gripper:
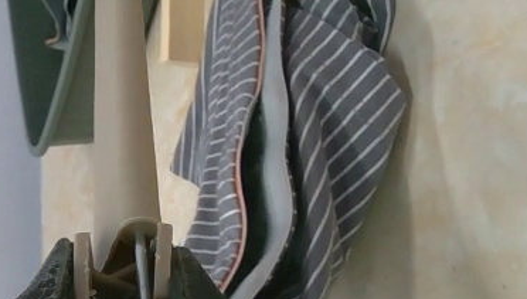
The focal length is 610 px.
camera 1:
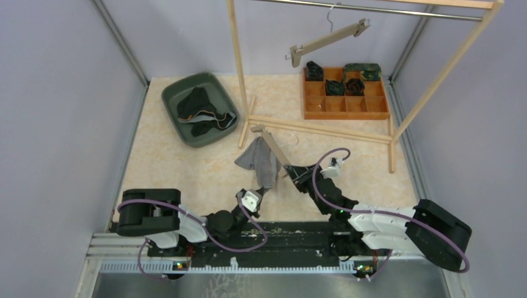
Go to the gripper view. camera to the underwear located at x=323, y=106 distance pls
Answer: 0.230 m
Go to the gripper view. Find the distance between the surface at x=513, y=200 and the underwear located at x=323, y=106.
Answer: 0.069 m
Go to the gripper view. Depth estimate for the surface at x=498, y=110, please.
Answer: 0.203 m
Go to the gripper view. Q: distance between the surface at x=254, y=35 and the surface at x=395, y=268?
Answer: 0.107 m
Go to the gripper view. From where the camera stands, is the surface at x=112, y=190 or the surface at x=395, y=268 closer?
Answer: the surface at x=112, y=190
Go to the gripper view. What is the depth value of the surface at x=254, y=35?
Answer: 0.258 m
